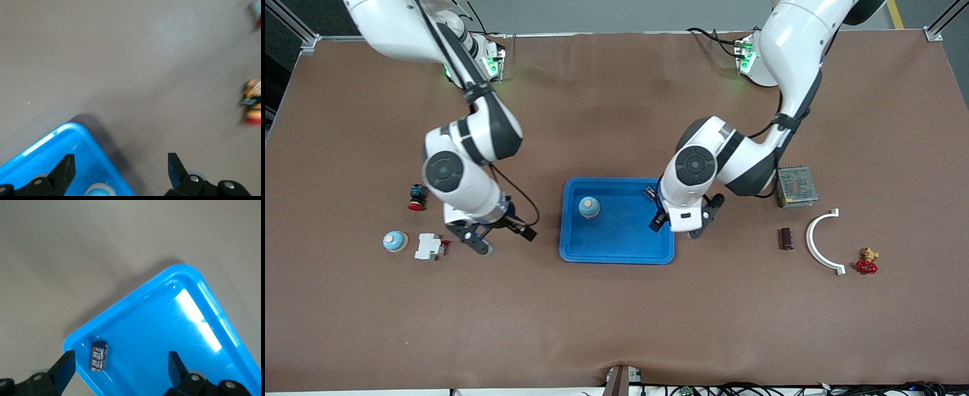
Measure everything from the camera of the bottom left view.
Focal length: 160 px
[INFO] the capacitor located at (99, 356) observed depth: 26.9 cm.
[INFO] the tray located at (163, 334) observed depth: 28.2 cm.
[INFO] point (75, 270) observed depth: 27.0 cm.
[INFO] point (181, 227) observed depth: 24.3 cm.
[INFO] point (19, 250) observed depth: 27.0 cm.
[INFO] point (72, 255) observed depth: 26.5 cm.
